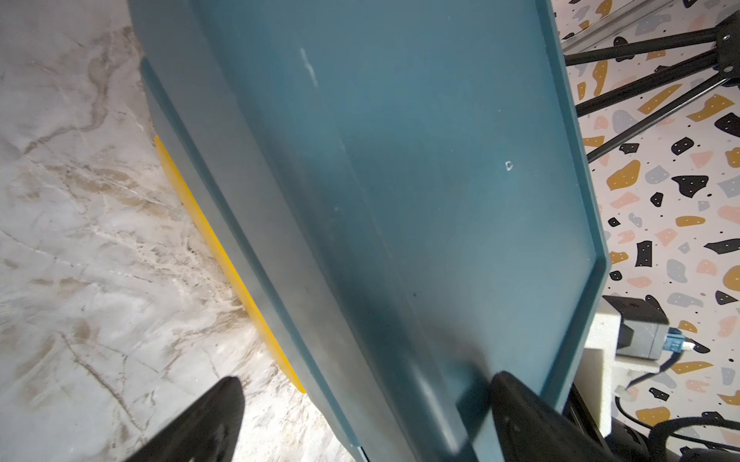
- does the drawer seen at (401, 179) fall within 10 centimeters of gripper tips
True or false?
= True
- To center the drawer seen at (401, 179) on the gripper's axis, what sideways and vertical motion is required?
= 1.0 centimeters right, then 6.9 centimeters up
